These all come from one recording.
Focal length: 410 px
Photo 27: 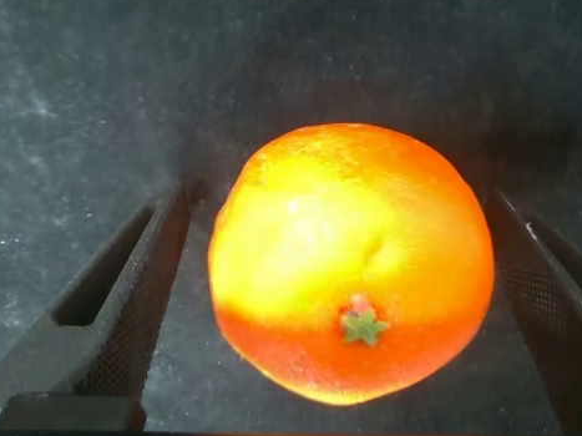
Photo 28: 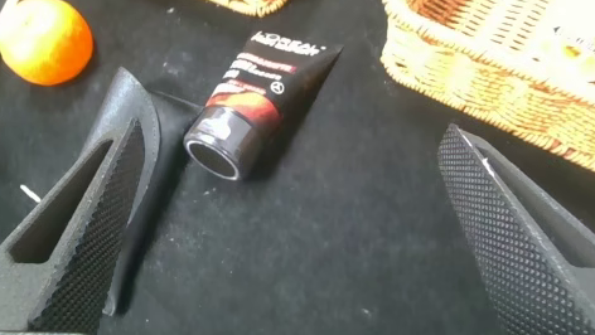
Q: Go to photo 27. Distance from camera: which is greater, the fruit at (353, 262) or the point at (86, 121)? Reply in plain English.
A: Of the fruit at (353, 262) and the point at (86, 121), the one with the larger depth is the point at (86, 121).
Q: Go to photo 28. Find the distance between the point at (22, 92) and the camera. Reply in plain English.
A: Looking through the camera, the point at (22, 92) is about 14.1 inches away.
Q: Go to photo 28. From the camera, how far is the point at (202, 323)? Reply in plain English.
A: Relative to the camera, the point at (202, 323) sits at a depth of 10.4 inches.
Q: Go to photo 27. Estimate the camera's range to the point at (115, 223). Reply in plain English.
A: Relative to the camera, the point at (115, 223) sits at a depth of 5.3 inches.
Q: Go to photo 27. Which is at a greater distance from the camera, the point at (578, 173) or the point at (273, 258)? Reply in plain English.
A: Of the point at (578, 173) and the point at (273, 258), the more remote from the camera is the point at (578, 173).
